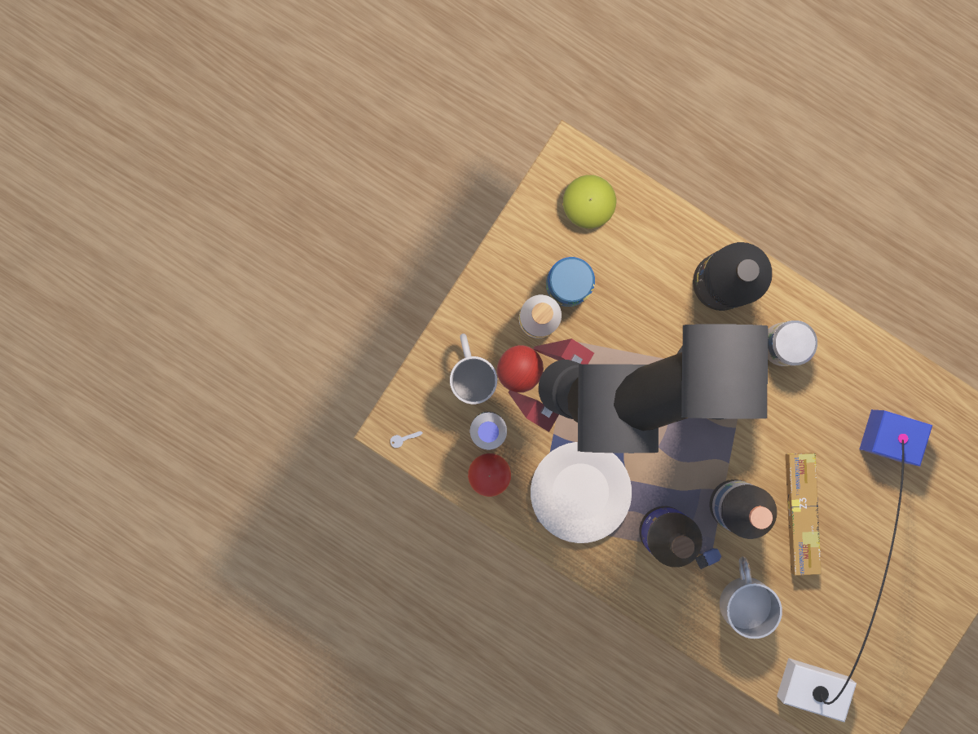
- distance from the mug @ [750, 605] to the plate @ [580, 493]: 0.31 meters
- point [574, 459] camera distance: 3.02 meters
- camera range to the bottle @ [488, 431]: 2.86 meters
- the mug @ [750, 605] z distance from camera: 3.02 meters
